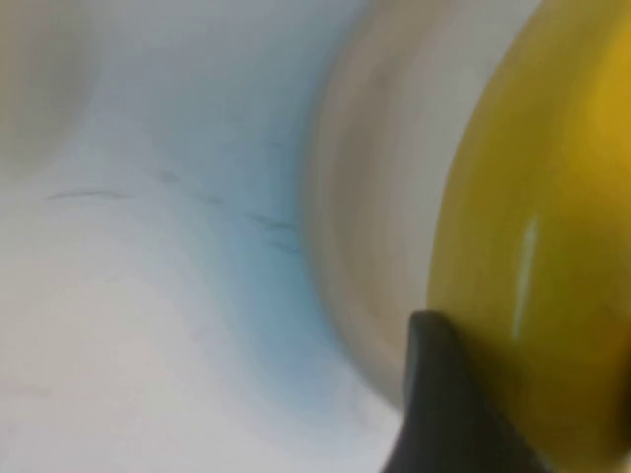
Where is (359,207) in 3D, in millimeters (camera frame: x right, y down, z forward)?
(21, -14, 234)

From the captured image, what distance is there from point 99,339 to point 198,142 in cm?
8.2

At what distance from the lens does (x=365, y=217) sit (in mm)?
234

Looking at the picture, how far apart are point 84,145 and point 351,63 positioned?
10.5cm

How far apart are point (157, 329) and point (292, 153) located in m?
0.09

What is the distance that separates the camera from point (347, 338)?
0.23 metres

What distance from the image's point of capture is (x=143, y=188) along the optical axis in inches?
8.77

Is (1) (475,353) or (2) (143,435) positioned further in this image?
(2) (143,435)

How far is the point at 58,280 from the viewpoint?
0.713 ft

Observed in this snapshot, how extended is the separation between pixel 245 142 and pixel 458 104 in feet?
0.29

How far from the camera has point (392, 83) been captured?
9.37 inches

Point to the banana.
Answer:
[537,236]

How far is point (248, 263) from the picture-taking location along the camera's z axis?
229mm

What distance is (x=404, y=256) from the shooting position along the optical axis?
0.770 ft

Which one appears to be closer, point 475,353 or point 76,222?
point 475,353

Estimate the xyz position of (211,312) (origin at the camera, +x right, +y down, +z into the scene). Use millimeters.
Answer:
(-36, 27, 226)

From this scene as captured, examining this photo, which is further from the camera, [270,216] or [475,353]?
[270,216]

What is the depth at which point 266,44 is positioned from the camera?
234mm
